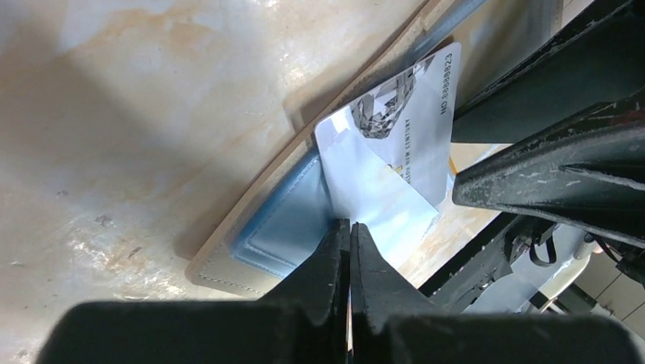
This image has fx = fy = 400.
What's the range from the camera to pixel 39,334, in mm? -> 107 millimetres
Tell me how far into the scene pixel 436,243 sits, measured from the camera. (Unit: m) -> 0.248 metres
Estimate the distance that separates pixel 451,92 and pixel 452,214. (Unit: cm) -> 11.6 centimetres
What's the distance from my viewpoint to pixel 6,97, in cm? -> 7.0 centimetres
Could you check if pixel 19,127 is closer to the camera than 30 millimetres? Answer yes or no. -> no
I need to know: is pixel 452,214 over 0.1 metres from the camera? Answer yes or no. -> yes
